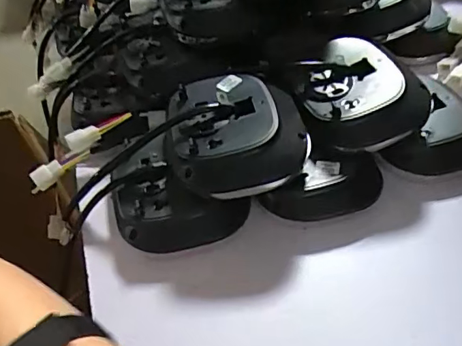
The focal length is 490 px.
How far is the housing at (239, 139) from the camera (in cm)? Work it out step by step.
Endpoints: (164, 136), (309, 136)
Physical size ≈ 12.5 cm
Size in pixels = 309 − 164 = 145 px
Distance from the camera = focal length × physical size ÷ size in pixels = 490 × 12.5 ÷ 145 = 42.2 cm
